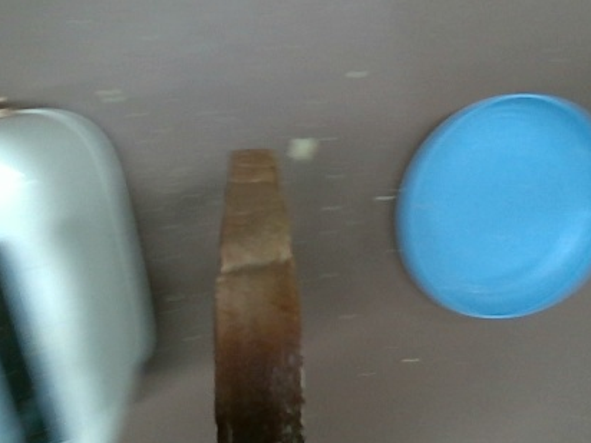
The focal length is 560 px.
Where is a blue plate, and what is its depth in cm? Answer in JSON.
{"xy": [511, 202], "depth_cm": 49.8}
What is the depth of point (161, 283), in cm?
47.3
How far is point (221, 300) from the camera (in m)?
0.124
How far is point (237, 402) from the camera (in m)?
0.115
